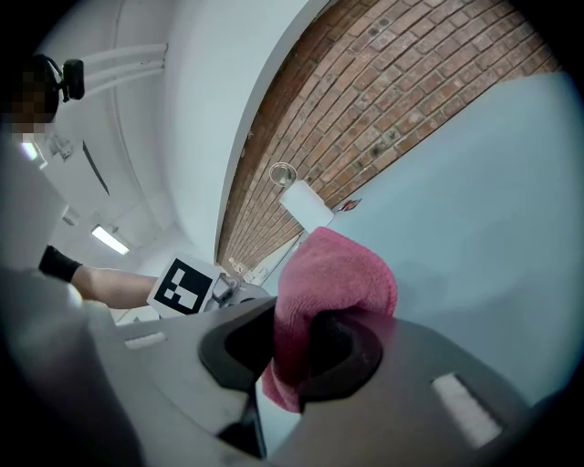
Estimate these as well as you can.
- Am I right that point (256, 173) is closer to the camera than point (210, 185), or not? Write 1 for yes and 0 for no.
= 1
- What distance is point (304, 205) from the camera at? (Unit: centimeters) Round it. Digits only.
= 55
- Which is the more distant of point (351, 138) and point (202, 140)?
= point (202, 140)
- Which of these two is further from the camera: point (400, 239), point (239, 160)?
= point (239, 160)
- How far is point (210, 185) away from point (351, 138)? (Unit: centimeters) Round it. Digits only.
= 113
